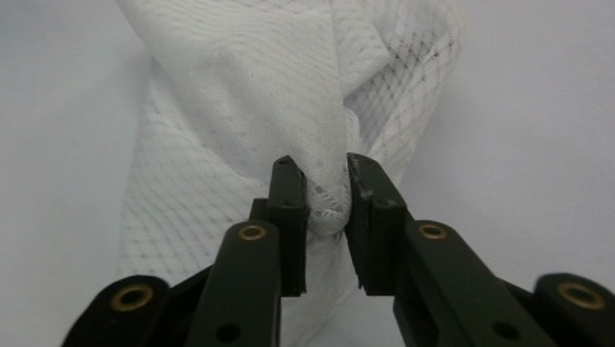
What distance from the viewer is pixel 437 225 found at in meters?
0.074

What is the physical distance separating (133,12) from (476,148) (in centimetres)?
19.3

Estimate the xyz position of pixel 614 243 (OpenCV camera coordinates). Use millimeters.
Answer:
(132, 30, 142)

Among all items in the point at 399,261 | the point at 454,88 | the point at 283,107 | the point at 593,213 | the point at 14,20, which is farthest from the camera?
the point at 14,20

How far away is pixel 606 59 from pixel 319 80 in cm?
17.6

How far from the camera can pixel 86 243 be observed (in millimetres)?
159

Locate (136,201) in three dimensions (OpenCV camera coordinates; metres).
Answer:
(-0.086, 0.014, 0.164)

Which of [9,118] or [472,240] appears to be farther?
[9,118]

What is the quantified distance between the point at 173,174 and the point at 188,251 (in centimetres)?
4.4

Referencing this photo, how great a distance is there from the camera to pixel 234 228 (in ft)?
0.241

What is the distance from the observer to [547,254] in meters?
0.142

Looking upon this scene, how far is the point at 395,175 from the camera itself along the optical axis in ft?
0.524

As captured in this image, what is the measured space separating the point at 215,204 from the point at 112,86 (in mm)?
121

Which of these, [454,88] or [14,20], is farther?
[14,20]

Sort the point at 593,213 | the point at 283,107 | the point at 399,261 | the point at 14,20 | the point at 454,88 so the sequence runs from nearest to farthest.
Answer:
the point at 399,261, the point at 283,107, the point at 593,213, the point at 454,88, the point at 14,20

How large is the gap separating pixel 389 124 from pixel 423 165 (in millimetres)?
33

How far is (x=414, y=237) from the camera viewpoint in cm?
7.1

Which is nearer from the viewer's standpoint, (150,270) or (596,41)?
(150,270)

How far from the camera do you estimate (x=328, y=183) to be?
0.316 ft

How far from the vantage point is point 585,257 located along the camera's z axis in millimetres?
140

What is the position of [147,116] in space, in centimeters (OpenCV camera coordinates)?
(-8.9, -3.2, 18.2)

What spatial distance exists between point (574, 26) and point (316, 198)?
0.222 metres

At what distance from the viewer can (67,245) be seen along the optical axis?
0.522ft
